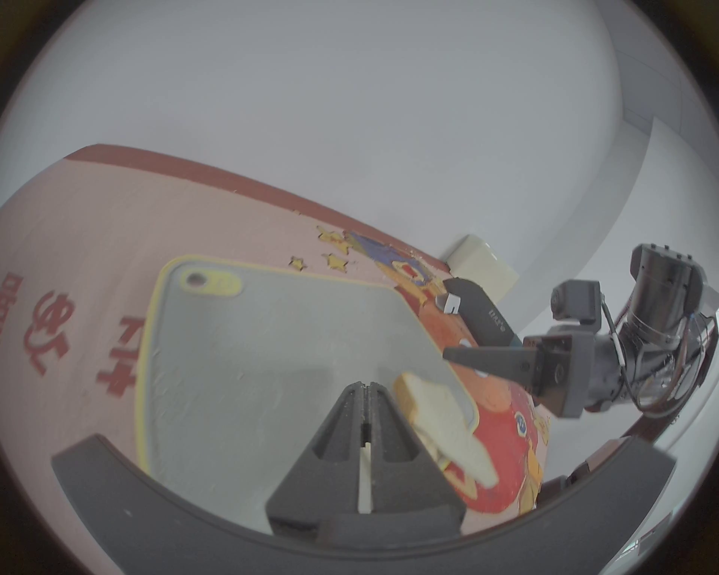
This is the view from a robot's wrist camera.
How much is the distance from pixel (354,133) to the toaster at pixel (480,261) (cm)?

~54.2 cm

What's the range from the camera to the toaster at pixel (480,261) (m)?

0.595 m or so.

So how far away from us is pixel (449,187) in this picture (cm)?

49.2 cm from the camera.

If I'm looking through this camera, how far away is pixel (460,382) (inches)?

It's roughly 7.8 in from the lens.

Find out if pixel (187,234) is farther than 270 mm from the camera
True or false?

False

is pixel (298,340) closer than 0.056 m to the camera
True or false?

False

